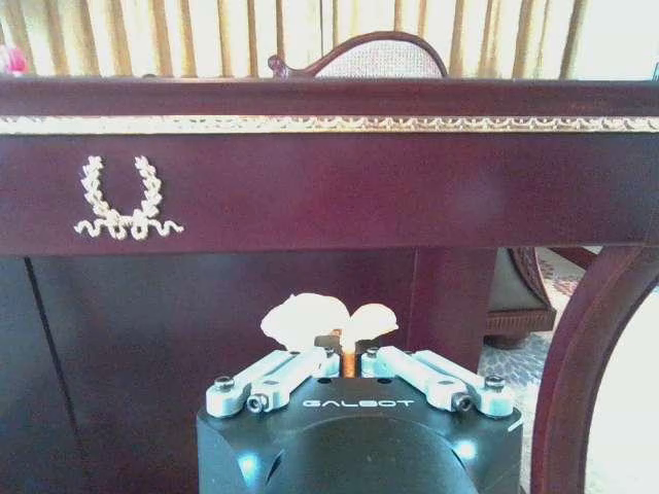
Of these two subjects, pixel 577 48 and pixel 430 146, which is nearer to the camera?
pixel 430 146

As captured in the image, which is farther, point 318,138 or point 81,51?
point 81,51

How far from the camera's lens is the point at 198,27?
2.071m

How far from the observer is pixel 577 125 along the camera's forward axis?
351 millimetres

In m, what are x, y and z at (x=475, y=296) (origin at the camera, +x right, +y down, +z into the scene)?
(0.312, 0.099, 0.842)

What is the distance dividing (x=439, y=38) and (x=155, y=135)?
226.8cm

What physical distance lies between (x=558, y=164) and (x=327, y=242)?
8.69 inches

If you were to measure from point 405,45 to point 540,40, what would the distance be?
3.710ft

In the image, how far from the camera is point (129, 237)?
0.354m

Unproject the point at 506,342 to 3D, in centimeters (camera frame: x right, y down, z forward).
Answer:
(59.5, 30.6, 132.7)

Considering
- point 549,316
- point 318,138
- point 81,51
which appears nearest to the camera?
point 318,138

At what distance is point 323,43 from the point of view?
2.141m

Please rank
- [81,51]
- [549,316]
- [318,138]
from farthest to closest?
[81,51] → [549,316] → [318,138]

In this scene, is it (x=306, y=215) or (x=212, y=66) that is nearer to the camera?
(x=306, y=215)

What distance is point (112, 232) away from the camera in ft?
1.150

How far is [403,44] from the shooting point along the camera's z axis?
1633 mm

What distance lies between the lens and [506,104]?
1.115ft

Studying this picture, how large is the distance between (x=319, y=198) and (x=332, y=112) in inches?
2.87

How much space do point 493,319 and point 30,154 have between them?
4.036 feet

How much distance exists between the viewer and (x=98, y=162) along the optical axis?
33.0 cm

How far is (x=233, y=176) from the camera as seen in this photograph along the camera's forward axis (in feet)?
1.131

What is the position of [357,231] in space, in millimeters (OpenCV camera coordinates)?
(29, -17, 371)

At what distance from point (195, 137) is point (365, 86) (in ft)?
0.477
